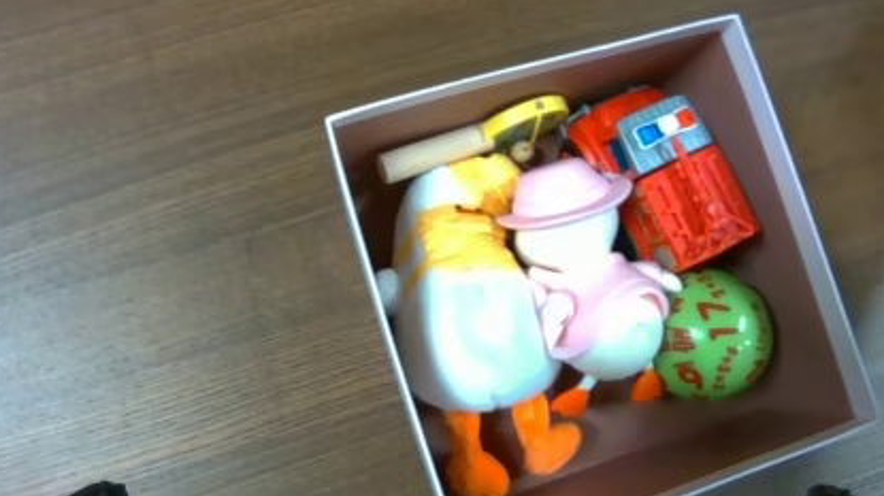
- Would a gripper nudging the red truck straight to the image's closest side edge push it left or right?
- Right.
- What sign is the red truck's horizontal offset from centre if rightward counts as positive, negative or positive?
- Positive.
